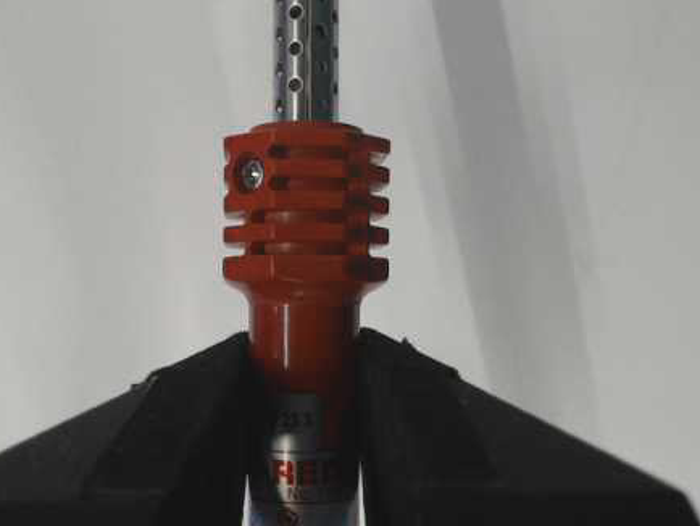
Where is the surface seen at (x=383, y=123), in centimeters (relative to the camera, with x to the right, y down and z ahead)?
(0.7, -2.8, 21.2)

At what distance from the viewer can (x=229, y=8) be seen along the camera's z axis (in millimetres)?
204

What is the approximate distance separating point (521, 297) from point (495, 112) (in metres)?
0.040

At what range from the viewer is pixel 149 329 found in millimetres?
219

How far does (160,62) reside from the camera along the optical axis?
205mm

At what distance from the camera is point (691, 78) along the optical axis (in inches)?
8.44

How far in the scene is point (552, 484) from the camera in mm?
90

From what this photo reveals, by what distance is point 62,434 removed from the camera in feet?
0.335

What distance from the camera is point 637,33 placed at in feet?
0.693

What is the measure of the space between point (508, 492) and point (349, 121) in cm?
13.3

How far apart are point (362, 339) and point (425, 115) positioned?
73mm

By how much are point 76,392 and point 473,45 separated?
10.9 cm

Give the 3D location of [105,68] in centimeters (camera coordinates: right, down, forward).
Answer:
(-4.8, -3.8, 20.5)

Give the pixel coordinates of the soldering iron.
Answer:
[305,242]

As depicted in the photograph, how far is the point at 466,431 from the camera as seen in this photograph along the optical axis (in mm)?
104

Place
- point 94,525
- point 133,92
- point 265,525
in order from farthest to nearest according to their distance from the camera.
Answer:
1. point 133,92
2. point 265,525
3. point 94,525

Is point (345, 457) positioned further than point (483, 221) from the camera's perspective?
No

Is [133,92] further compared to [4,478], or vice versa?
[133,92]
